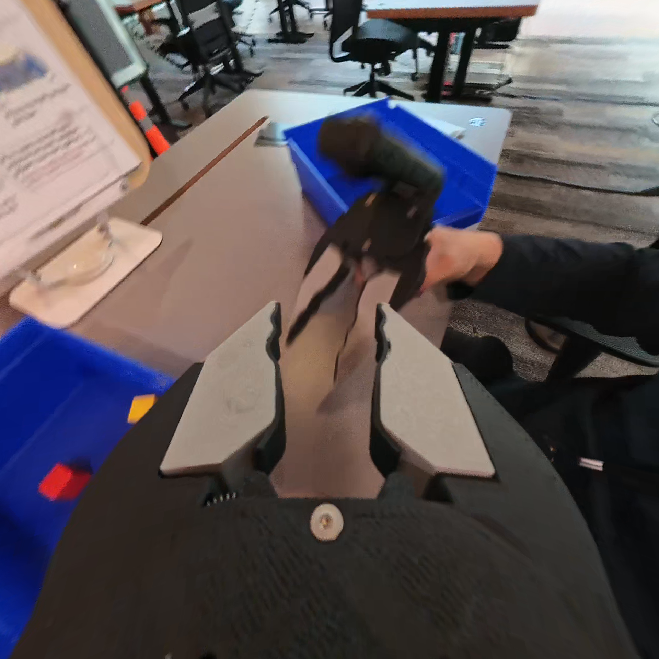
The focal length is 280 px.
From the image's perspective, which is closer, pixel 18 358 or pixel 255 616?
pixel 255 616

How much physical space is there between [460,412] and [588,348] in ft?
1.772

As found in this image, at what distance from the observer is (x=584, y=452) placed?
269mm

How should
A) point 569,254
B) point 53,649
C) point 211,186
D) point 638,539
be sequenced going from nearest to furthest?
point 53,649 → point 638,539 → point 569,254 → point 211,186

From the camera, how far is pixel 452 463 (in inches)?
2.49

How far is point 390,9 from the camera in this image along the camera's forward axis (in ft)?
4.267

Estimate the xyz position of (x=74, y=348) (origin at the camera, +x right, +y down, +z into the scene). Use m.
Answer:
(-0.299, 0.022, 0.324)

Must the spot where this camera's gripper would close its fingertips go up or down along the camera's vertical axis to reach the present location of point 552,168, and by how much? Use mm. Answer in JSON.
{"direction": "up", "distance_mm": 988}

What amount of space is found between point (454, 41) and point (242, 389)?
396.6cm

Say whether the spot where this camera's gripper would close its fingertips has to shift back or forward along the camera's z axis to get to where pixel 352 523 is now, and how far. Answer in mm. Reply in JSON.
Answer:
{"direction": "back", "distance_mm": 103}

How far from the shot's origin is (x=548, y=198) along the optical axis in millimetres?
1584

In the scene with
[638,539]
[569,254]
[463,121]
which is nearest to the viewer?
[638,539]

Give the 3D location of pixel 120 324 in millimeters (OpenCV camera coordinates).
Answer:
(-315, -7, 417)

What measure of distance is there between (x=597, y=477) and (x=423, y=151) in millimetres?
503

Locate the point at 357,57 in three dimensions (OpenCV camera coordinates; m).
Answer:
(0.195, -1.900, 1.932)

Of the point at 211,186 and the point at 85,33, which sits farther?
the point at 85,33

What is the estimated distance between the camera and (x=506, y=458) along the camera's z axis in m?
0.064

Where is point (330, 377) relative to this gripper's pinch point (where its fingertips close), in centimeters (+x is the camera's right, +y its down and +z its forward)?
(0.2, 7.4, 19.1)

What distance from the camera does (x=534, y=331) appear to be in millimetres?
1143

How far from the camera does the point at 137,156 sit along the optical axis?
406 mm

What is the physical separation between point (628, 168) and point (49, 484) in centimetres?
272.7

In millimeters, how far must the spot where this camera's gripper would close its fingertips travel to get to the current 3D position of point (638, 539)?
311

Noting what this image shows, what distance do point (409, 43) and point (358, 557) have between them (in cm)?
274.3

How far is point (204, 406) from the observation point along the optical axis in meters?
0.077

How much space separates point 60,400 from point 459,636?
47.8 cm

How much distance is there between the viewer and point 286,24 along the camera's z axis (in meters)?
3.447

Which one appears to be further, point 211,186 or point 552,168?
point 552,168
